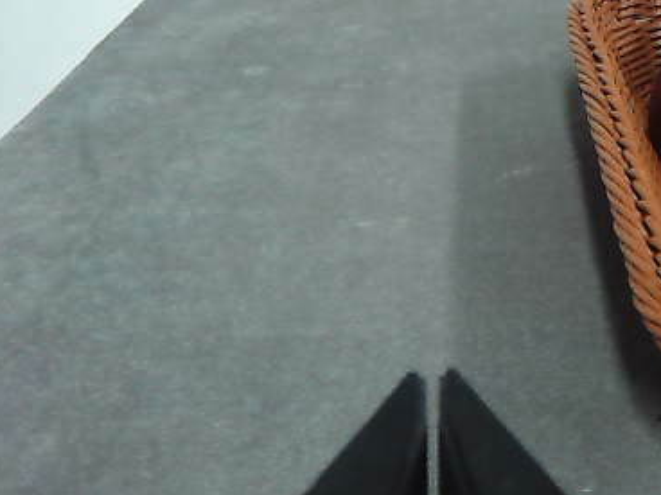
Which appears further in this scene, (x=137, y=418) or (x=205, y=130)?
(x=205, y=130)

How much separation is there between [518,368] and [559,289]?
0.047 meters

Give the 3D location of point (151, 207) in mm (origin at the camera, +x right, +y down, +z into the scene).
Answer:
(-87, -20, 418)

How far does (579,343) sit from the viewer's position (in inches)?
11.49

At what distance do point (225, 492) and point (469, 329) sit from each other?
105mm

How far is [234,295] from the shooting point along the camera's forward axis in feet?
1.146

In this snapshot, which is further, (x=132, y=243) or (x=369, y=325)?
(x=132, y=243)

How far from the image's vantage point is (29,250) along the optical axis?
15.87 inches

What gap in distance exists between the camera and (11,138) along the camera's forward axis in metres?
0.509

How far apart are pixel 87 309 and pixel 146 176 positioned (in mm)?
109

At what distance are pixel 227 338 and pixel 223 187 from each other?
0.118 m

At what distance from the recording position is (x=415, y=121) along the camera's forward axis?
0.454 metres

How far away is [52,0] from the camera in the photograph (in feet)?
2.476

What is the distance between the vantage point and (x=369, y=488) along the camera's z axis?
0.292 ft

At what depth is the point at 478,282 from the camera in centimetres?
33.0

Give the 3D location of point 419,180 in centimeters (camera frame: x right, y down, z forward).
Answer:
(4.4, -3.3, 40.1)

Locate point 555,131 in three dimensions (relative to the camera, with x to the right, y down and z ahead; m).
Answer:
(0.119, -0.061, 0.418)

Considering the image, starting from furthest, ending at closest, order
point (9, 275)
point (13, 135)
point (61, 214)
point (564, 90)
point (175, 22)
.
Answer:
point (175, 22), point (13, 135), point (564, 90), point (61, 214), point (9, 275)

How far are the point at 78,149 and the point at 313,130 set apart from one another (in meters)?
0.134

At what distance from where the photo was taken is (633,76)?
1.334 ft

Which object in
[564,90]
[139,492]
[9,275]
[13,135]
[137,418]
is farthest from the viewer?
[13,135]

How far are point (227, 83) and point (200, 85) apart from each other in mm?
19

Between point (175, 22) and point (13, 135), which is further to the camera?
point (175, 22)
